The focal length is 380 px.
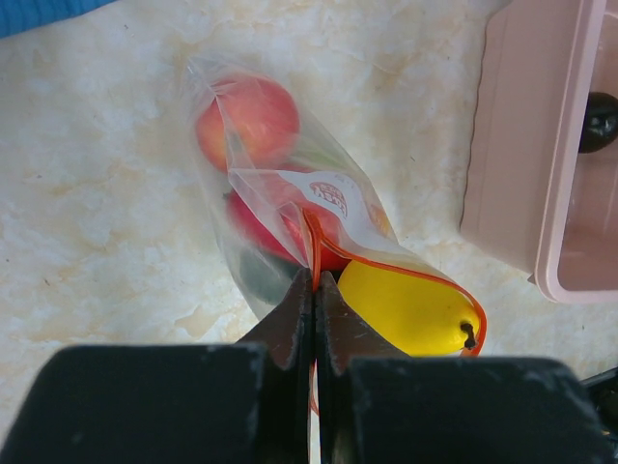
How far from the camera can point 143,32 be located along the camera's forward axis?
0.31 meters

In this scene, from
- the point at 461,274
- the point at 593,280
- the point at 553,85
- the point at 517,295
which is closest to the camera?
the point at 553,85

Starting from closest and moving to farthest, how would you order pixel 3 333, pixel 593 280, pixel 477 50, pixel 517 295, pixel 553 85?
1. pixel 553 85
2. pixel 3 333
3. pixel 593 280
4. pixel 477 50
5. pixel 517 295

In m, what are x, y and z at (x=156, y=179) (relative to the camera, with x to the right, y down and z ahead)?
(-0.141, -0.048, 0.337)

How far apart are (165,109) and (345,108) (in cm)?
16.8

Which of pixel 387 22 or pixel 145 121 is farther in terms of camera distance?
pixel 387 22

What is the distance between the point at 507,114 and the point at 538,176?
0.08m

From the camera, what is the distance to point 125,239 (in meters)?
0.34

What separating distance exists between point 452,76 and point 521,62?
2.87 inches

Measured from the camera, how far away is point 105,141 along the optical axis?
0.32 metres

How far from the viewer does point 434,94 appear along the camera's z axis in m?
0.40

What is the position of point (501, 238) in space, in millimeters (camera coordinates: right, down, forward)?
(182, 6, 364)

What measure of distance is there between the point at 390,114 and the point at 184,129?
0.20 m

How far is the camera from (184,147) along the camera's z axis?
0.34 metres

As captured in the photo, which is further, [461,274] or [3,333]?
[461,274]

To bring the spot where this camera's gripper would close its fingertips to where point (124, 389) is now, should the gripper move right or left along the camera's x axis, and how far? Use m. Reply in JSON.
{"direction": "left", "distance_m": 0.017}

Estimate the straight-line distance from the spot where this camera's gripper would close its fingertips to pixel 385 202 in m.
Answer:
0.27

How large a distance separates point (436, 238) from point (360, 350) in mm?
377

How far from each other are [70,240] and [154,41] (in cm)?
18.6

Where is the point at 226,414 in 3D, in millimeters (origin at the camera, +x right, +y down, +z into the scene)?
(-7, 15, 30)

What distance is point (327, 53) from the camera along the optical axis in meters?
0.36

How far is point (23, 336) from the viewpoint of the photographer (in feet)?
1.08

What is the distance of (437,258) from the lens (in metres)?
0.43

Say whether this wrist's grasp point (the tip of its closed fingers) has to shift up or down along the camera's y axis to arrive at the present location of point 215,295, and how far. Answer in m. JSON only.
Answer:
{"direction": "down", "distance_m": 0.043}

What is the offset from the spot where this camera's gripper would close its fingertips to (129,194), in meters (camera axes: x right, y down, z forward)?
(-0.165, -0.053, 0.184)

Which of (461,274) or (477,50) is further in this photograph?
(461,274)

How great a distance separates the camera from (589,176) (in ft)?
1.47
